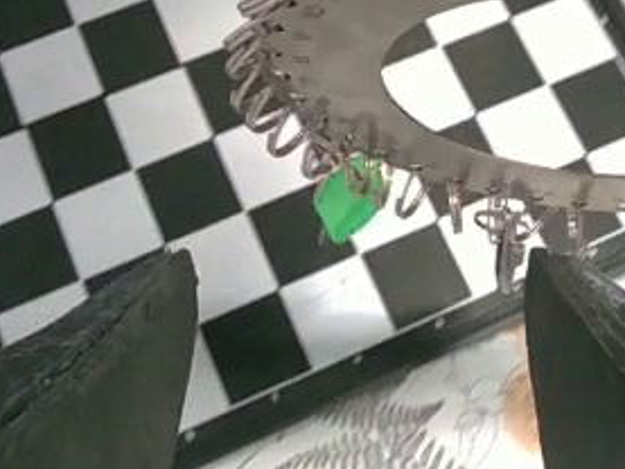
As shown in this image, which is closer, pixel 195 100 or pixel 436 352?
pixel 436 352

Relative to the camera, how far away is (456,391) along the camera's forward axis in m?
0.41

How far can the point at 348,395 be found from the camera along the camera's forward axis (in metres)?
0.40

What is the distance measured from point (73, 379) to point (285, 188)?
31.5 centimetres

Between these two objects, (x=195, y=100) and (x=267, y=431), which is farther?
(x=195, y=100)

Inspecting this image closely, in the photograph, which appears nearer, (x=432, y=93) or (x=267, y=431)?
(x=267, y=431)

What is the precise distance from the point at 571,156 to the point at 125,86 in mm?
194

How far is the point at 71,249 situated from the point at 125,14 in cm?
10.7

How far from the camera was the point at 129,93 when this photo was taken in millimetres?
418

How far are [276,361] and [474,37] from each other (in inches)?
6.52

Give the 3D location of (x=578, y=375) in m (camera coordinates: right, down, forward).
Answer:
(0.031, 0.016, 0.112)

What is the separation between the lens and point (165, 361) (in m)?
0.14

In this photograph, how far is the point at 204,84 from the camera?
41.9 centimetres

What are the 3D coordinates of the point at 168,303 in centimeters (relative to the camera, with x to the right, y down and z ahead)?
(-2.0, 0.9, 13.5)

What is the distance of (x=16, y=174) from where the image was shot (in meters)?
0.41

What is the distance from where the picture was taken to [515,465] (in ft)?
1.31

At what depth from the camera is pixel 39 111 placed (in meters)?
0.42

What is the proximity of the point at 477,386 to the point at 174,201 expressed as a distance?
0.15 meters

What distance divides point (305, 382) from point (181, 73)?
0.14m

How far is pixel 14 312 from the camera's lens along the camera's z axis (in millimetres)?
396

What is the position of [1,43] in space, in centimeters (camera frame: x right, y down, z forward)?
(-13.5, -8.3, 42.5)
